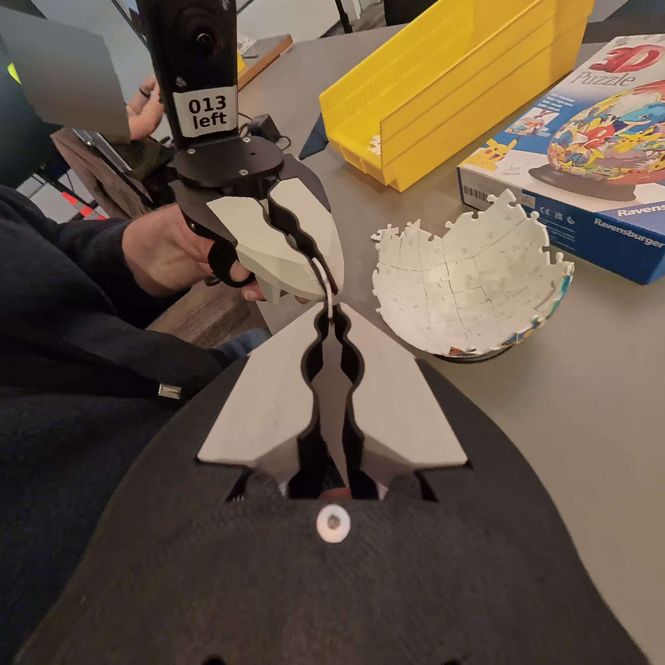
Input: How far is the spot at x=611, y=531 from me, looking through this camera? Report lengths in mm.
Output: 156 mm
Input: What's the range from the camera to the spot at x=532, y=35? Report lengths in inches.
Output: 12.2 in
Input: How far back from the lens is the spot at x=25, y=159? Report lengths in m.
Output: 2.526 m
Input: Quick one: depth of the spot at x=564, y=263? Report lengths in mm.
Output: 181 mm
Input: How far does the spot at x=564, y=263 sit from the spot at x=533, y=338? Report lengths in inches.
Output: 2.6 in
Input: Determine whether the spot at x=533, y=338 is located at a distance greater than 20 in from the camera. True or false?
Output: False
